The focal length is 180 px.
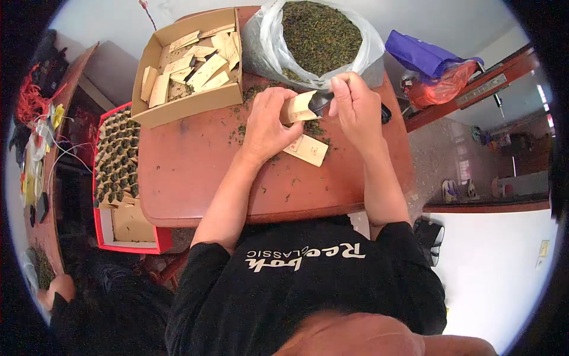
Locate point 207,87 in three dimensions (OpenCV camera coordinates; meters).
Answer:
(-0.189, -0.217, 0.377)

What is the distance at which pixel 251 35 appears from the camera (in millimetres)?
334

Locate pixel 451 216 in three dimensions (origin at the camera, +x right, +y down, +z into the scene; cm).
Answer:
(152.6, 36.5, 111.1)

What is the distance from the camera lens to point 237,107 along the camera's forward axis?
1.280 feet

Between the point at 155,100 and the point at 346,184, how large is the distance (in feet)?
1.729

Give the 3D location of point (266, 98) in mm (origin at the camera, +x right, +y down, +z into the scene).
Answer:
(-31, -133, 290)

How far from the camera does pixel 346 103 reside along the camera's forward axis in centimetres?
22.3

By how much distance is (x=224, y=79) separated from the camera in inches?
14.41

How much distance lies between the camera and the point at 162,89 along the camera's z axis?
36.1cm

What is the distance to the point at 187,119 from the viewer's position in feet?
1.240

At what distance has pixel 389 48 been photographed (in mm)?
450

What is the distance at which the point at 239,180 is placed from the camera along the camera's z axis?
314 mm

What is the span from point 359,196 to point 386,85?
0.370m

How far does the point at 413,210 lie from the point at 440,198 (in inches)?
17.95

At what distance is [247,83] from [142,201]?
1.327ft

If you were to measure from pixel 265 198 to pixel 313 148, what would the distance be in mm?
147

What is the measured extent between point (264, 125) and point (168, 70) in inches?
14.87

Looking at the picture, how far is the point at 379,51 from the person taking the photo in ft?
0.996
